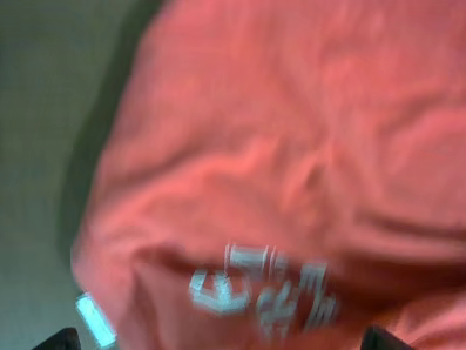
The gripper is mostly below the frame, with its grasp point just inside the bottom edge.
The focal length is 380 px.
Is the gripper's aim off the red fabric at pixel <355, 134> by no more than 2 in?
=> nope
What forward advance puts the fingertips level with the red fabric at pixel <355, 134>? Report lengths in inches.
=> 6.6 in along the approach axis.
